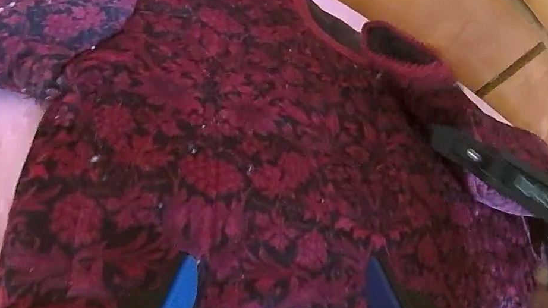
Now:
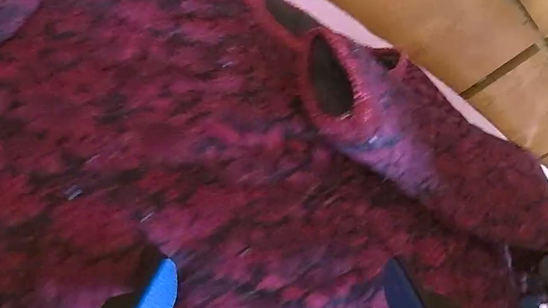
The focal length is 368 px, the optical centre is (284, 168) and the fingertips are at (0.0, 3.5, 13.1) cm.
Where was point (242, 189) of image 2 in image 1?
[314, 156]
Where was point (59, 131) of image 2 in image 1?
[173, 105]
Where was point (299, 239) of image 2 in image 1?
[359, 194]
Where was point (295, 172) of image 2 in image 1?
[351, 144]
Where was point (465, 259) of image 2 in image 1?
[490, 224]
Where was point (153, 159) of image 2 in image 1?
[247, 130]
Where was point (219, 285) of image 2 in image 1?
[306, 223]
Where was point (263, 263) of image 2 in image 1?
[336, 209]
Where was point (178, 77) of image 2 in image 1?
[254, 70]
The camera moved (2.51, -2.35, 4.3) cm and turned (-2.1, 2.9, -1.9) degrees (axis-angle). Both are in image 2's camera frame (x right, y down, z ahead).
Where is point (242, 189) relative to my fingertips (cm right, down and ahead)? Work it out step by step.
In image 1: (314, 156)
Lens distortion: small
Without the rotation = (314, 156) rotated by (2.1, -2.9, 1.9) degrees = (296, 143)
Disparity in x = 296 - 242 = 54 px
Pixels from centre = 296 - 284 = 12 px
Depth = (focal length · move right - pixels from centre · move ahead) / disparity = (368 · 2.51 - 12 · 4.3) / 54 = (923.68 - 51.6) / 54 = 872.08 / 54 = 16.1 cm
Right of the camera = (x - centre x) · depth / focal length = (242 - 284) · 16.1 / 368 = -1.8 cm
Down from the camera = (y - centre y) · depth / focal length = (189 - 168) · 16.1 / 368 = 0.9 cm
Offset = (right, down, depth) - fingertips = (-1.8, 0.9, 16.1) - (0.0, 3.5, 13.1) = (-1.8, -2.6, 3.0) cm
If I closed now, would that point be between the fingertips? no
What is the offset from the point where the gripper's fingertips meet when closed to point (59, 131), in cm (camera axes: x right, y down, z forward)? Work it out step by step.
In image 1: (173, 105)
Lens distortion: too large to triangulate
Depth by eye ≈ 11.8 cm
Right of the camera ≈ -8.4 cm
Down from the camera ≈ -1.4 cm
Offset = (right, down, depth) - fingertips = (-8.4, -1.4, 11.8) - (0.0, 3.5, 13.1) = (-8.4, -4.9, -1.3) cm
If I closed now, would that point be between the fingertips? no
